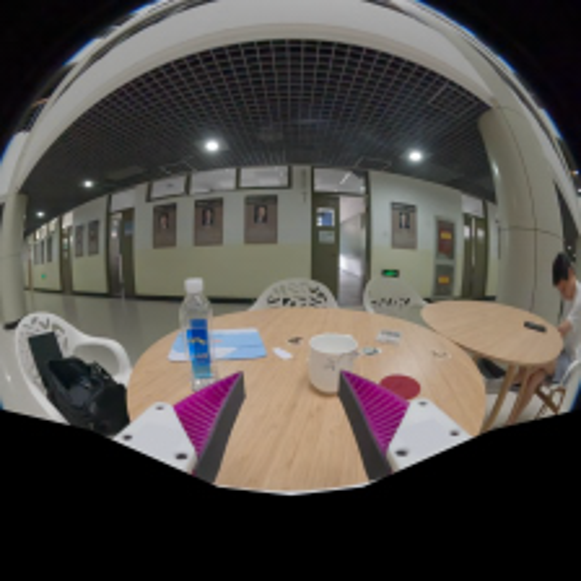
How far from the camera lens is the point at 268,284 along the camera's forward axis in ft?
14.262

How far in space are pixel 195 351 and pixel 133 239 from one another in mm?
5108

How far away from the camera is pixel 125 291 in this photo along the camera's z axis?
428.4cm

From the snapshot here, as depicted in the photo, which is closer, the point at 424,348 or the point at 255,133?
the point at 424,348

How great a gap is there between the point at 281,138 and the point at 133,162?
8.049 feet

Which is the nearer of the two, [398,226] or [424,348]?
[424,348]

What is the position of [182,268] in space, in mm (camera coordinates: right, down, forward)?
(-2187, -429, 4228)

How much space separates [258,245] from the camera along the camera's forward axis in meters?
4.197

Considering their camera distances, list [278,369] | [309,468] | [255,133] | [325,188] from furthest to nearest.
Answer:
[325,188] → [255,133] → [278,369] → [309,468]

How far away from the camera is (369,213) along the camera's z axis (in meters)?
4.195

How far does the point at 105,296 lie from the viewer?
172.95 inches

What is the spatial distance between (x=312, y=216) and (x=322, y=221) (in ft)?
0.739

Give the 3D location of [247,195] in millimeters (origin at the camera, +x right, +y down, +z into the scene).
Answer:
(-821, -1782, 4012)

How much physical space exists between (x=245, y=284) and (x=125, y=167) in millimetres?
3272

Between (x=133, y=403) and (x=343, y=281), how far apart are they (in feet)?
14.676

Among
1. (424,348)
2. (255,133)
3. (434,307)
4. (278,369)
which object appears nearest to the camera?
(278,369)

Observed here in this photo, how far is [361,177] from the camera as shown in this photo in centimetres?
409.6

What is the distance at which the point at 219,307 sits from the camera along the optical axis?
13.505 ft

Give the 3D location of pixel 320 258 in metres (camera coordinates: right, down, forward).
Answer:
(0.570, -0.612, 4.358)

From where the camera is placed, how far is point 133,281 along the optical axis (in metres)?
4.242

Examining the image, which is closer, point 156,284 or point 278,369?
point 278,369

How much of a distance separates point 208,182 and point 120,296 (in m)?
3.390

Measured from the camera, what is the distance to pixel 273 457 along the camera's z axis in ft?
0.800
